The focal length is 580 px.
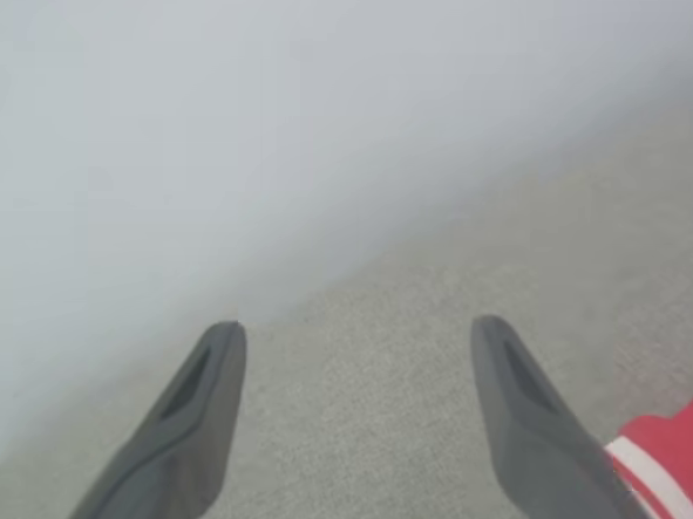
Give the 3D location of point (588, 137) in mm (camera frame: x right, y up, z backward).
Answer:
(251, 128, -594)

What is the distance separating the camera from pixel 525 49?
520 mm

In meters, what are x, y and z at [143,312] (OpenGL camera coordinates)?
(-0.199, -0.052, -0.569)

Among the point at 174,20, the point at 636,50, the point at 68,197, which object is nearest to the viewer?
the point at 174,20

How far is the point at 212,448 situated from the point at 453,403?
206mm

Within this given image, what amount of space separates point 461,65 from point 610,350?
32.8cm

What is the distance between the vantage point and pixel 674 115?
0.387 m

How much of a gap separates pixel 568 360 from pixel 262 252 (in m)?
0.358

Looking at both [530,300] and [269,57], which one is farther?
[269,57]

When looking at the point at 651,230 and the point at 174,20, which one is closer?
the point at 651,230

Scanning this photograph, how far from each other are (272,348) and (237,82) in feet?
0.742

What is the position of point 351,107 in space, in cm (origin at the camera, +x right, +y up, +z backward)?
(0.3, 13.1, -50.5)

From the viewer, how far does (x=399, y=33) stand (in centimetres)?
47.9

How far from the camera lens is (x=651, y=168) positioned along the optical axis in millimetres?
352

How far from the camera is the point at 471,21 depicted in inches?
19.33

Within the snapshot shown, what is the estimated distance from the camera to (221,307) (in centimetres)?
58.9

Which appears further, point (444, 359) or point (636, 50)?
point (636, 50)

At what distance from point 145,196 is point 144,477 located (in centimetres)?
46.0

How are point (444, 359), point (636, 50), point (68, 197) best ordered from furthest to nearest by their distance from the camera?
point (636, 50) → point (68, 197) → point (444, 359)

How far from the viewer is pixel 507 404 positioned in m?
0.080

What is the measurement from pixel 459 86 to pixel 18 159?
0.367m

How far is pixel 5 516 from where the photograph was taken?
341 mm

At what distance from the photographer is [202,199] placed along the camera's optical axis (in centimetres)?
51.7
